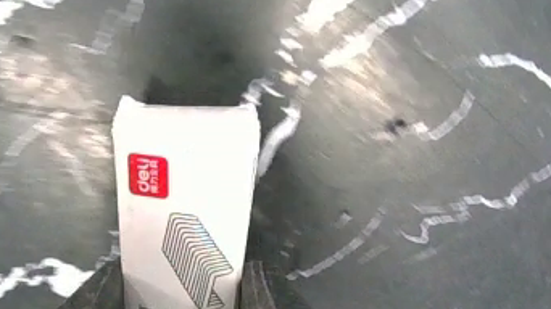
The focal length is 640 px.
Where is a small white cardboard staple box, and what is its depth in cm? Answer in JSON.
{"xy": [186, 160], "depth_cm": 11.7}
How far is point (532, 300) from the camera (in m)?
0.164
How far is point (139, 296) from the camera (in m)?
0.132
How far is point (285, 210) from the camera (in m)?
0.157
